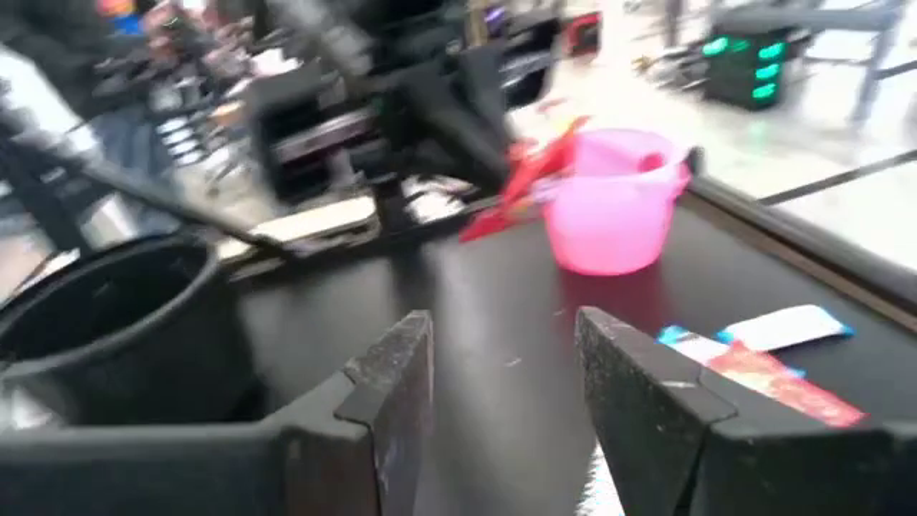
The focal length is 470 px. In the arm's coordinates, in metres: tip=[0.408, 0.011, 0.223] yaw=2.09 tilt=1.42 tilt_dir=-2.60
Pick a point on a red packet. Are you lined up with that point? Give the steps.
Red packet: at (747, 366)
Spot straight below the gripper: below the image
Gap right in the image ≈ 0.170 m
Gap up in the image ≈ 0.172 m
Image right, in the arm's axes = (cos(yaw), sin(yaw)) = (cos(2.09), sin(2.09)) = (-0.496, 0.868)
Image up, in the arm's axes = (-sin(yaw), cos(yaw)) = (-0.868, -0.496)
Move = gap right * image right + gap up * image up = 0.170 * (-0.496, 0.868) + 0.172 * (-0.868, -0.496) = (-0.234, 0.062) m
Goal = tip + move = (0.408, 0.011) + (-0.234, 0.062) = (0.174, 0.073) m
Length of the move = sqrt((-0.234)^2 + 0.062^2) = 0.242 m
Lined up (within 0.02 m)? 0.242 >= 0.02, so no
